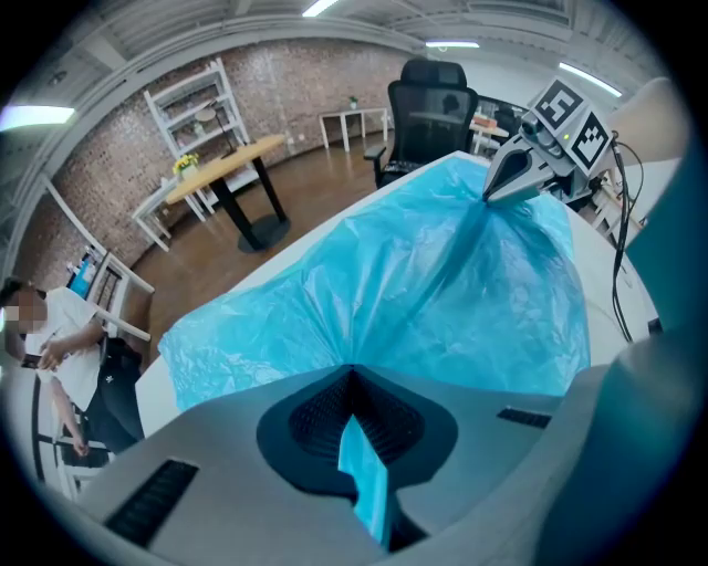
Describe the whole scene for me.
A gripper in the foreground and another gripper across from it are holding a thin blue plastic sheet or bag over a white table. Behind them is a large room with a brick wall, a brown floor, some furniture and ceiling lights. A person in a white top is at the left.

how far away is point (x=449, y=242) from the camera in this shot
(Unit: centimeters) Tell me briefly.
Point (x=449, y=242) is at a depth of 15.9 cm.

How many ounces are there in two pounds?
There are 32 ounces in two pounds.

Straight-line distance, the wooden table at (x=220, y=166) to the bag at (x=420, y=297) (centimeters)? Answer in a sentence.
Taking depth into account, the wooden table at (x=220, y=166) and the bag at (x=420, y=297) are 126.2 cm apart.

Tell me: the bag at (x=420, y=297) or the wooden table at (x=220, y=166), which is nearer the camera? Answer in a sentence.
In the depth comparison of the bag at (x=420, y=297) and the wooden table at (x=220, y=166), the closer one is the bag.

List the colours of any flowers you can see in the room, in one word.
Yellow

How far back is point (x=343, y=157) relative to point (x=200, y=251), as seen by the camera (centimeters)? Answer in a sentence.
The front-to-back separation from point (x=200, y=251) back to point (x=343, y=157) is 96.5 cm.

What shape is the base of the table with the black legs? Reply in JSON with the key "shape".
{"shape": "round"}

